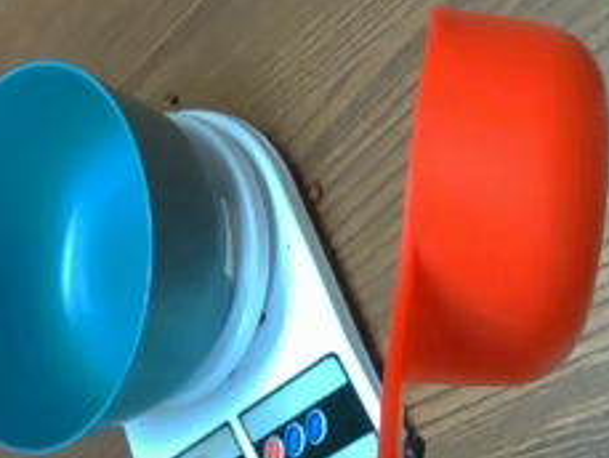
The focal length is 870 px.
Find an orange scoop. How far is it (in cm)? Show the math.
Position in the image: (514, 129)
Opposite edges: (402, 250), (594, 273)
Span in pixels = √((594 - 402)² + (273 - 250)²) = 193 px
Physical span ≈ 2.7 cm
Depth = focal length × physical span / span in pixels = 870 × 2.7 / 193 = 12.2 cm
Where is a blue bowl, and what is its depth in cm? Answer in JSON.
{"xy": [78, 232], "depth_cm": 44.2}
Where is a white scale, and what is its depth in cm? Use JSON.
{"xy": [253, 446], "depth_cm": 40.1}
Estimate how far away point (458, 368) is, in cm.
12.2
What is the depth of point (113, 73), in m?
0.506
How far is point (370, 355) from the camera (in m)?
0.390
